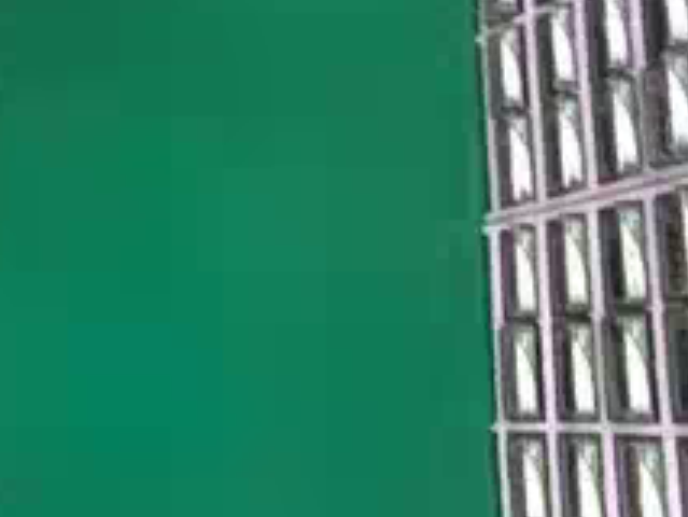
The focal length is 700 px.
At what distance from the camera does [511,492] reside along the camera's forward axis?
535 millimetres

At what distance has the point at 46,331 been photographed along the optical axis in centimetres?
34.8

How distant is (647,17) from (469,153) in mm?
158

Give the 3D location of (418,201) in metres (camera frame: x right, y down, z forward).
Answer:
(0.055, -0.042, 0.543)

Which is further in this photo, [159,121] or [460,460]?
[460,460]

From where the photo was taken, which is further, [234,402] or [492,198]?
[492,198]

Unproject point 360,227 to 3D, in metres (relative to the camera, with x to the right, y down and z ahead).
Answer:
(0.010, -0.021, 0.497)

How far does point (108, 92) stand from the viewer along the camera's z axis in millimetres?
380

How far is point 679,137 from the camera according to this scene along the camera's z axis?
1.567ft

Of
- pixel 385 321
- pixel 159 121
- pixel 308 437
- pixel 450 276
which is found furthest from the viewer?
pixel 450 276

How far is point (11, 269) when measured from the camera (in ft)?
1.114

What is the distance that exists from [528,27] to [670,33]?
12.1cm

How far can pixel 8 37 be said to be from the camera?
0.346 m

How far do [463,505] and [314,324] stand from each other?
0.192 meters

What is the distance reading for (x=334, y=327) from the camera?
472 millimetres

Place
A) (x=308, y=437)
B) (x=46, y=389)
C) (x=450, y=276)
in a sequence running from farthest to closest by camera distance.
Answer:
1. (x=450, y=276)
2. (x=308, y=437)
3. (x=46, y=389)

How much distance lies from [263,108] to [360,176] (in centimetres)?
9.0

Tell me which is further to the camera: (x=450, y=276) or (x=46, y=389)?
(x=450, y=276)

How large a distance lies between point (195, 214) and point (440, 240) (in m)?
0.219

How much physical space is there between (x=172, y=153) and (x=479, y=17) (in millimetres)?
344

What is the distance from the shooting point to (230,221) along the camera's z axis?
0.424 m

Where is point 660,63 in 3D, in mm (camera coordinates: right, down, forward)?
(214, -132, 499)

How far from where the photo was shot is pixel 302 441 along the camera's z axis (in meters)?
0.445
